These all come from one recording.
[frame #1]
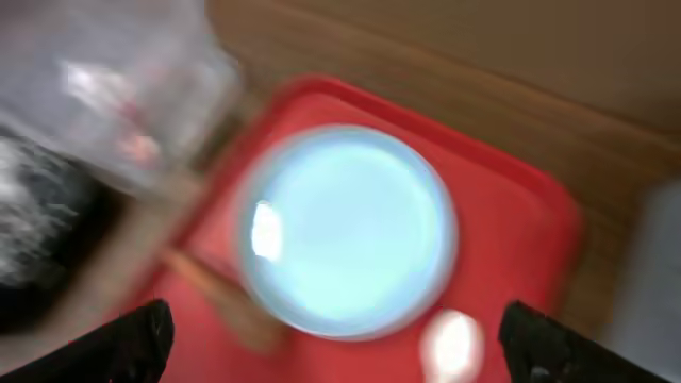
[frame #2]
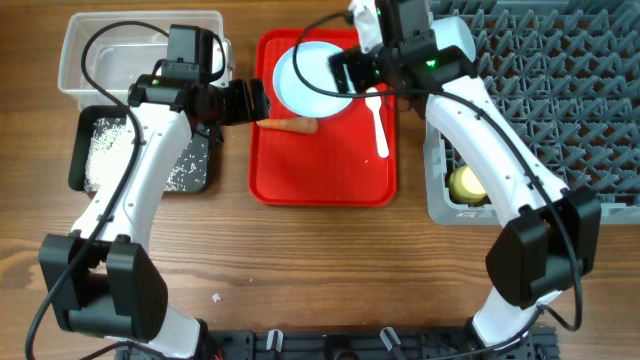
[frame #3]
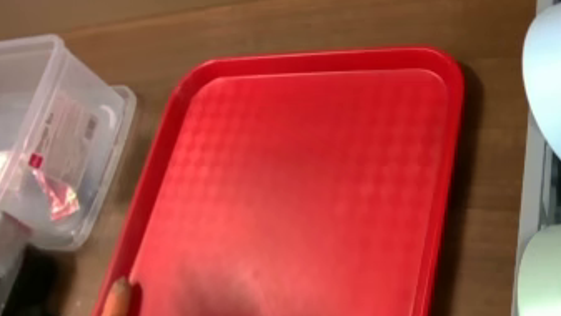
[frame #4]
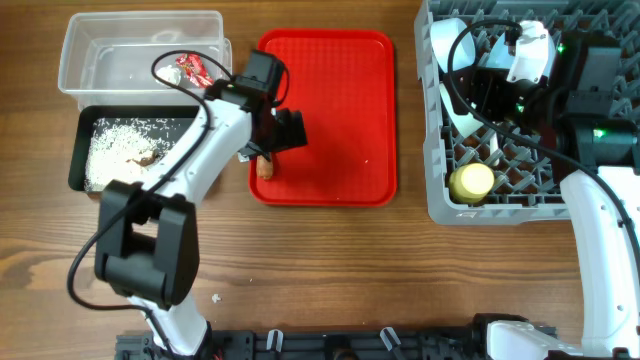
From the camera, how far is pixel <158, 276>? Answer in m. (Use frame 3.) about 0.494 m
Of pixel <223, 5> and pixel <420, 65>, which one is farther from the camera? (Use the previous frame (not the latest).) pixel <223, 5>
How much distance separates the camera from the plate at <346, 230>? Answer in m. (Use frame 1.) about 0.308 m
